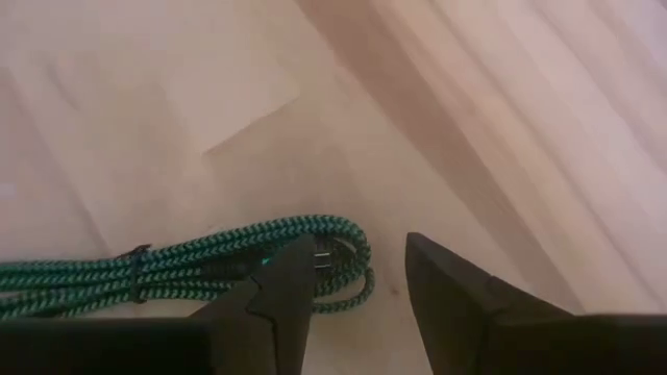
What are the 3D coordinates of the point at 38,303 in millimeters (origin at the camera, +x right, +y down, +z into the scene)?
(-97, 37, 111)

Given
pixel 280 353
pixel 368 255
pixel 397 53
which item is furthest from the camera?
pixel 397 53

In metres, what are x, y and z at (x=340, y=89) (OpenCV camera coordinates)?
(0.004, -0.042, 0.140)

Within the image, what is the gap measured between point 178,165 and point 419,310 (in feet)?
0.33

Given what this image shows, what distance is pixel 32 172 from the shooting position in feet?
0.41

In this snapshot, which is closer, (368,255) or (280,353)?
(280,353)

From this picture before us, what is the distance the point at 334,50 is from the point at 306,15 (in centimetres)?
2.0

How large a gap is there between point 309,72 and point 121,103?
0.07 m

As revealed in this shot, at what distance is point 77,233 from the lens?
0.406 ft

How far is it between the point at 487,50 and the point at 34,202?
0.19 metres

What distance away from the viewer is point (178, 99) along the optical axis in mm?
134

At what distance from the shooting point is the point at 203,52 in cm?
13.7

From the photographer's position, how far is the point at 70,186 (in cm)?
12.6

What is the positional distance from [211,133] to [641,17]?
201mm

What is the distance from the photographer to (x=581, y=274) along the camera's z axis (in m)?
0.14

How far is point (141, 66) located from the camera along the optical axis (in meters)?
0.14

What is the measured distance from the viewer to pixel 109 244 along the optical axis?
12.4 centimetres

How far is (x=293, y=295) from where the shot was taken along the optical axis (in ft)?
0.23

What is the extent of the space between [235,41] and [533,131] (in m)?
0.13

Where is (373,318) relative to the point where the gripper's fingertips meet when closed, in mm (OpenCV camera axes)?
(5, 30, 18)

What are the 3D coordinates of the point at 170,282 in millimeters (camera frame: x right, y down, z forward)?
(-55, 32, 116)

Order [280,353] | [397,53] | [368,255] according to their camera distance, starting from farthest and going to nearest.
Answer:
[397,53] → [368,255] → [280,353]

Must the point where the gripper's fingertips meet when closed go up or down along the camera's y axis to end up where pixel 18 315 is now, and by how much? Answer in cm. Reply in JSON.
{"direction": "down", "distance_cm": 2.2}

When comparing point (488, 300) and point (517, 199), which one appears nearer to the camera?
point (488, 300)

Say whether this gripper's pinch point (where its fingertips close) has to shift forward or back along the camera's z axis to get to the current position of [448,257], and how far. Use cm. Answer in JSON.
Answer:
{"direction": "back", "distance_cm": 2.2}

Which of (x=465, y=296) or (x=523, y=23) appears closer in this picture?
(x=465, y=296)

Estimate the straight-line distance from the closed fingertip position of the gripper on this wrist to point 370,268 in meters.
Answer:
0.02
